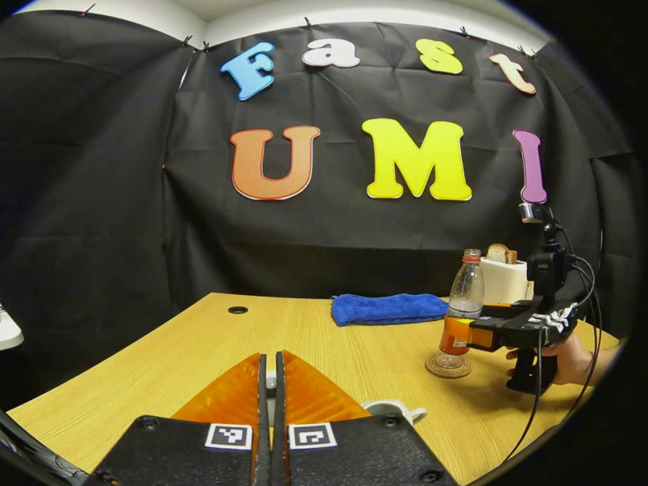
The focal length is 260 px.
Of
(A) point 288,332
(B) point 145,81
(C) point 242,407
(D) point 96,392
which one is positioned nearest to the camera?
(C) point 242,407

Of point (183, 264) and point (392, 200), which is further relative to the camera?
point (183, 264)

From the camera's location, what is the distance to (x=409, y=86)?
2.325 ft

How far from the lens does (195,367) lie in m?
0.300

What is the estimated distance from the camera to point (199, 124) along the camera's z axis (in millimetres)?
795

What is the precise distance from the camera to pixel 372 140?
2.400 ft

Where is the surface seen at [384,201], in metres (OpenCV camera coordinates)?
(0.178, -0.134, 0.725)

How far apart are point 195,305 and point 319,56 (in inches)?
43.33

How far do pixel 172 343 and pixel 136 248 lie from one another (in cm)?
47.8

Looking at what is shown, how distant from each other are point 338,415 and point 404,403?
0.835ft

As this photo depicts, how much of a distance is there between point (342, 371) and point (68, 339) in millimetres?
726

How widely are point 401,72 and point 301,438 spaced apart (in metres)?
1.066

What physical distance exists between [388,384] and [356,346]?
0.136 m

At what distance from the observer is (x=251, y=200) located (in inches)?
30.41

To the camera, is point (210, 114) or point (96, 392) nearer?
point (96, 392)

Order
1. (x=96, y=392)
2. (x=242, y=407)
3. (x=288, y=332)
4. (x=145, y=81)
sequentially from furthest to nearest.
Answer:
1. (x=145, y=81)
2. (x=288, y=332)
3. (x=96, y=392)
4. (x=242, y=407)

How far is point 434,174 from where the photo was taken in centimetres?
70.4

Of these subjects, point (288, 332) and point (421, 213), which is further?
point (421, 213)

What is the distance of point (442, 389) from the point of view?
0.279m

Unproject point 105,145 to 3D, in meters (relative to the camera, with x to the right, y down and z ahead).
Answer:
(-0.644, -0.355, 0.512)

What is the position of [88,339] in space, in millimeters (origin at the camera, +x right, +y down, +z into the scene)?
(-659, 325, 445)

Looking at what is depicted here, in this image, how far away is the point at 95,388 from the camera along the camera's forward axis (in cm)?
17.0

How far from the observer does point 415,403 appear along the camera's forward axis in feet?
0.834
